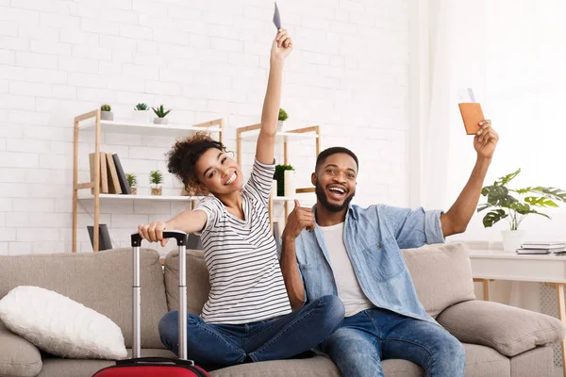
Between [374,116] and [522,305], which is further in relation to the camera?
[374,116]

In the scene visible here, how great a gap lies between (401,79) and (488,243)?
1.59m

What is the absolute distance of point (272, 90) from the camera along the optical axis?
9.02 ft

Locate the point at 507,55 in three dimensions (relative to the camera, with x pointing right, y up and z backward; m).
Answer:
(1.51, 0.89, -4.96)

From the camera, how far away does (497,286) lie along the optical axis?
4.88 meters

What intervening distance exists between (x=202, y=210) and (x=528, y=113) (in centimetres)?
302

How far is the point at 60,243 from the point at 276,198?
4.58ft

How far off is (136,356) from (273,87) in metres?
1.11

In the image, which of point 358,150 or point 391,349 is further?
point 358,150

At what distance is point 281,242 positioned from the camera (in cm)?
286

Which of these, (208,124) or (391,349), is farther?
(208,124)

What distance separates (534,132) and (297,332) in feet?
9.61

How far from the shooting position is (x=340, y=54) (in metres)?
5.59

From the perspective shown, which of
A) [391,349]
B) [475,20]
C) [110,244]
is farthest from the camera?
[475,20]

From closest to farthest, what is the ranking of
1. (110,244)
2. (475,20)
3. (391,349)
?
(391,349)
(110,244)
(475,20)

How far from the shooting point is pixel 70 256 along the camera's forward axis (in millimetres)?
2811

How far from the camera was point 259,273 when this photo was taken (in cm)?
258

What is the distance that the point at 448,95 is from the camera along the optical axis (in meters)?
5.46

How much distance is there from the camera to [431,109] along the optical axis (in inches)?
219

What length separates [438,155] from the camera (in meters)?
5.43

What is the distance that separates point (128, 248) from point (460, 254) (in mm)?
1492

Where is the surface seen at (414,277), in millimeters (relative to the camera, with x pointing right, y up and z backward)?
(571, -387, -3213)

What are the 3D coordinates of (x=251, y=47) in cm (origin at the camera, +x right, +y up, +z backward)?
(-22, 99, -521)
